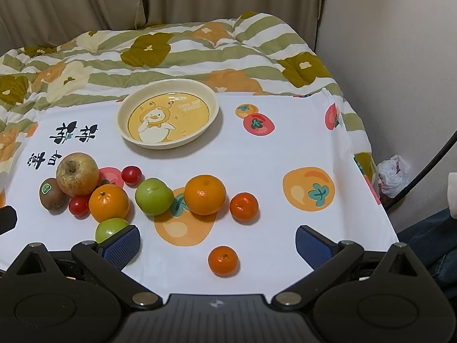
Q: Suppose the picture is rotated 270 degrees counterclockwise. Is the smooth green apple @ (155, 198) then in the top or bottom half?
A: top
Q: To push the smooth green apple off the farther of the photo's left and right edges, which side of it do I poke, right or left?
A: left
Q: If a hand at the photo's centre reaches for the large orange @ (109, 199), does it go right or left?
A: left
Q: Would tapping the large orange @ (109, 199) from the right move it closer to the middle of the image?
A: no
